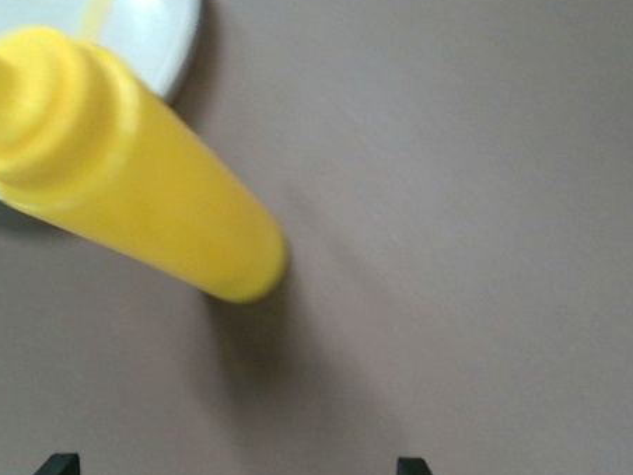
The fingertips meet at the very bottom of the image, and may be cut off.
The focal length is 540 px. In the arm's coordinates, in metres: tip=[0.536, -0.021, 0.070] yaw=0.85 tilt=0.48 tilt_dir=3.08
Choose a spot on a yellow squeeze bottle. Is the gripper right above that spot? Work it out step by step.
Yellow squeeze bottle: at (74, 143)
Going straight down, the gripper lands at: (305, 453)
Offset right in the image ≈ -0.015 m
Offset up in the image ≈ 0.078 m
Image right, in the arm's axes = (cos(yaw), sin(yaw)) = (cos(0.85), sin(0.85)) = (0.660, 0.751)
Image up, in the arm's axes = (-sin(yaw), cos(yaw)) = (-0.751, 0.660)
Move = offset right × image right + offset up × image up = -0.015 × (0.660, 0.751) + 0.078 × (-0.751, 0.660) = (-0.068, 0.040) m
New position = tip + move = (0.536, -0.021) + (-0.068, 0.040) = (0.468, 0.019) m
Length of the move = √((-0.068)² + 0.040²) = 0.079 m
Lined up (within 0.02 m)? 0.079 ≥ 0.02, so no
